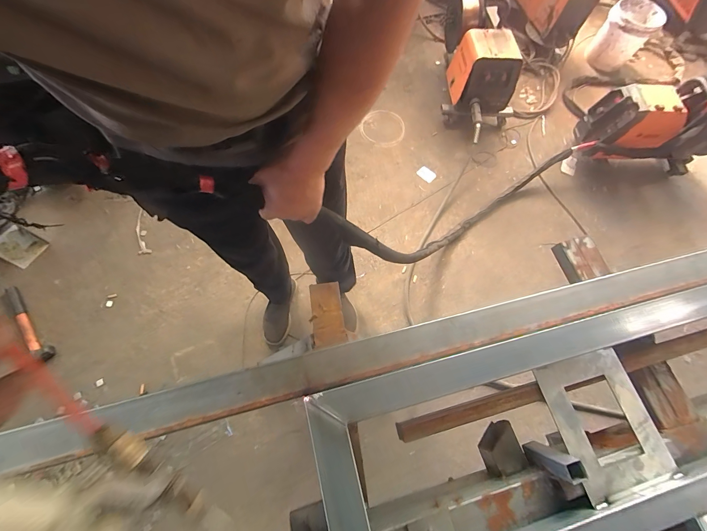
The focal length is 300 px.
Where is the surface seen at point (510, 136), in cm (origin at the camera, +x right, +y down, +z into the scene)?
(79.2, -65.0, 154.3)

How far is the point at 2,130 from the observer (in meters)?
1.147

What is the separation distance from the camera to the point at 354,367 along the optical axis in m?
0.354

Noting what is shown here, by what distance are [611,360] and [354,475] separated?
1.152 ft

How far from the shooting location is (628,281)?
415 millimetres

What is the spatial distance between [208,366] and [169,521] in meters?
1.014

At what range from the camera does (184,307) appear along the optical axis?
1165 millimetres

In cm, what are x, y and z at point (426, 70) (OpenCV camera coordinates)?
(40.0, -106.6, 167.5)

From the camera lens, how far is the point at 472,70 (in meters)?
1.329

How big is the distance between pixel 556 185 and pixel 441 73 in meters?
0.852

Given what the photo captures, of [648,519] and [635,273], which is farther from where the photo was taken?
[635,273]

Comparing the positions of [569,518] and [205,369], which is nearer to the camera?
[569,518]

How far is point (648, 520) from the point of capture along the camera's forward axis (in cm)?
31.8

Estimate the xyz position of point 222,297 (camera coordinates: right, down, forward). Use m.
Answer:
(-0.511, 0.125, 1.184)

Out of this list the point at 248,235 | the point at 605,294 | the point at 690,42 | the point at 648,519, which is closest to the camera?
the point at 648,519

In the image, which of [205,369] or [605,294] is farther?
[205,369]

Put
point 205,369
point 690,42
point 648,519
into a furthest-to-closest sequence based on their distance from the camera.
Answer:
1. point 690,42
2. point 205,369
3. point 648,519

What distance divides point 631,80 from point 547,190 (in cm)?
80.2

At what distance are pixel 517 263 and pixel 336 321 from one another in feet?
3.555

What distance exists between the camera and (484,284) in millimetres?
1238

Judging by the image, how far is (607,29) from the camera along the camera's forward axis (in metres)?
1.588

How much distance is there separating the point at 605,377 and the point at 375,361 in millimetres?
297

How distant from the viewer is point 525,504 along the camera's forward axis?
1.149ft
